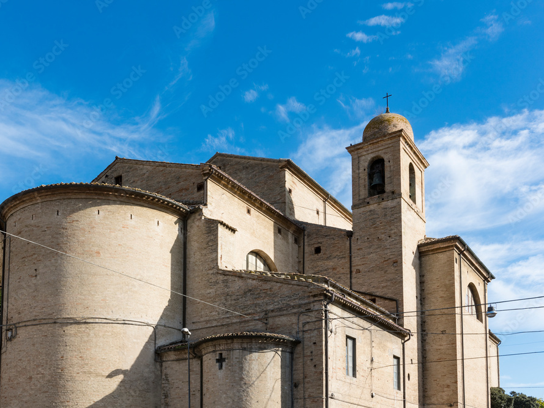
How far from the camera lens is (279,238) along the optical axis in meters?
26.1

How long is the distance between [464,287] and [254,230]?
9126mm

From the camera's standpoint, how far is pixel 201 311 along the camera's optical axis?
69.6ft

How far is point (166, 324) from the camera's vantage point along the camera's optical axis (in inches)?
819

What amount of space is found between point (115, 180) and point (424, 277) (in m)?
13.3

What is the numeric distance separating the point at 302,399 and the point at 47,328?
310 inches

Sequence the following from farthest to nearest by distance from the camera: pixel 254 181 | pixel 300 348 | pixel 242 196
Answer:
pixel 254 181
pixel 242 196
pixel 300 348

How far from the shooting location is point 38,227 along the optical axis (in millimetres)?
20318

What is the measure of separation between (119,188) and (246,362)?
687cm

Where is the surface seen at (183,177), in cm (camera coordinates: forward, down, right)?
(2381, -100, -328)

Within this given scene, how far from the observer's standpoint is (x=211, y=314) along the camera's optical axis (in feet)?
68.8

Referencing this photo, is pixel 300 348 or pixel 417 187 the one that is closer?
pixel 300 348

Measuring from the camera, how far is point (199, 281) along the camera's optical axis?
2150 cm

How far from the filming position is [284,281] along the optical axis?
19.9 meters

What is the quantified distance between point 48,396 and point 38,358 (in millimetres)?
1188

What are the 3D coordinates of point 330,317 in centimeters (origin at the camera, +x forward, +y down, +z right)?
(1903, 335, 172)

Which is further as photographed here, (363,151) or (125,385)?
(363,151)

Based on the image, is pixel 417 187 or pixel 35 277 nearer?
pixel 35 277

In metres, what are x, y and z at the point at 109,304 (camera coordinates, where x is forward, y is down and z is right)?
(19.63, 3.06, -4.96)

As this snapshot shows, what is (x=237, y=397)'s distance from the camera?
17.8 metres

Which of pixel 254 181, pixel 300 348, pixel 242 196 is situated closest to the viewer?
pixel 300 348

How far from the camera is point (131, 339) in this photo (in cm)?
1967

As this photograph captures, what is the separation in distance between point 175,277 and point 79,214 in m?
3.77
